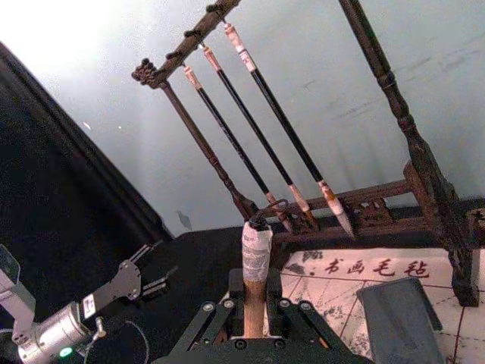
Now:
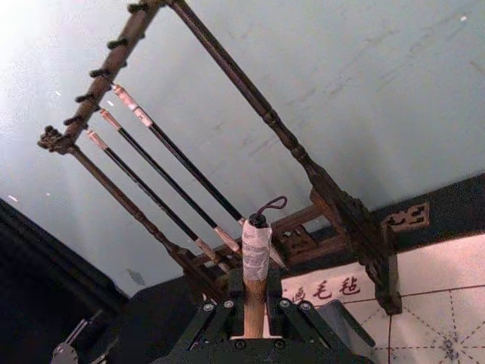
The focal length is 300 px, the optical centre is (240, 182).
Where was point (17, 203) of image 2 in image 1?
[89, 131]
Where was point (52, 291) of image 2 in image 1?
[109, 216]
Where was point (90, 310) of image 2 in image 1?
[139, 240]
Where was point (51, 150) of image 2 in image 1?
[142, 83]
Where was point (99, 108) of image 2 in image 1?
[203, 46]
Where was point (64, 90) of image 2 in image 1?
[156, 26]
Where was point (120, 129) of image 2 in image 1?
[220, 70]
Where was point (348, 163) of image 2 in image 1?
[442, 146]
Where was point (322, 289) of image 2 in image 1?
[384, 266]
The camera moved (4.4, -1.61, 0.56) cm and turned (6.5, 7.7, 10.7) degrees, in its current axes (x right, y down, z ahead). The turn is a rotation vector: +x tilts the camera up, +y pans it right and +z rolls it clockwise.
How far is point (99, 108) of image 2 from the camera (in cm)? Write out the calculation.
Match in image 1: (203, 46)
Lens distortion: small
Without the rotation = (203, 46) rotated by (-6.5, -7.7, -10.7) degrees = (142, 94)
Parallax in x = 142 − 99 = 43 px
Pixels from centre = 142 − 240 = -98 px
Depth = (focal length × move right − pixels from centre × move ahead) / parallax = (300 × 4.4 − (-98) × 0.56) / 43 = (1320 − (-54.88)) / 43 = 1374.88 / 43 = 32.0 cm
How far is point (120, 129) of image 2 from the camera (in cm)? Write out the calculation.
Match in image 1: (220, 70)
Lens distortion: small
Without the rotation = (220, 70) rotated by (-6.5, -7.7, -10.7) degrees = (163, 114)
Parallax in x = 163 − 120 = 43 px
Pixels from centre = 163 − 240 = -77 px
Depth = (focal length × move right − pixels from centre × move ahead) / parallax = (300 × 4.4 − (-77) × 0.56) / 43 = (1320 − (-43.12)) / 43 = 1363.12 / 43 = 31.7 cm
